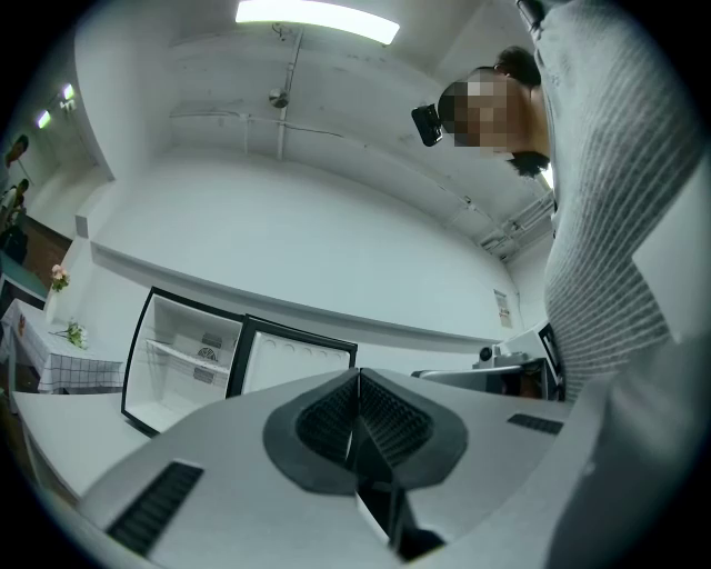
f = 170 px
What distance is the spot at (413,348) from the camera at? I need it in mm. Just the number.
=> 1281
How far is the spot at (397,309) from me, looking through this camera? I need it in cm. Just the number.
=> 128.5
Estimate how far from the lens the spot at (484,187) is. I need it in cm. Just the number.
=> 163.8
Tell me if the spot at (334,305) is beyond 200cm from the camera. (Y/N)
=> N
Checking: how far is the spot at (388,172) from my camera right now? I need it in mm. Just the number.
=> 1619
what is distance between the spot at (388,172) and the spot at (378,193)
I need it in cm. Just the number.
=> 26.4
